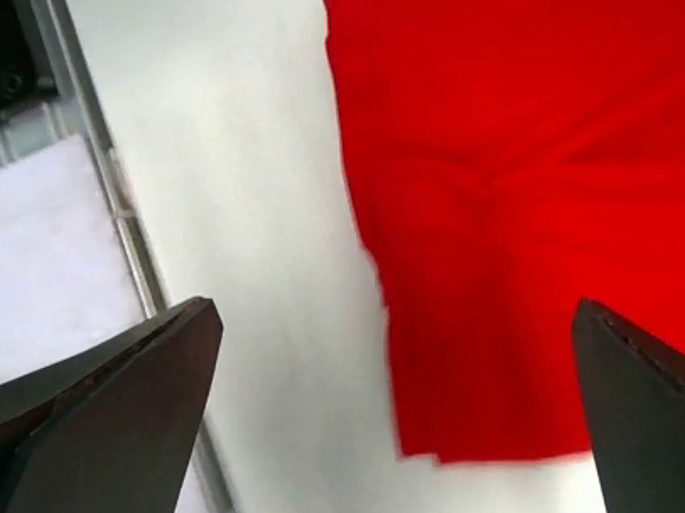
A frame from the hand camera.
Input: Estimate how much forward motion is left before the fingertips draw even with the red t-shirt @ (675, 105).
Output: about 4.8 in
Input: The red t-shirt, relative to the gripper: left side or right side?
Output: right
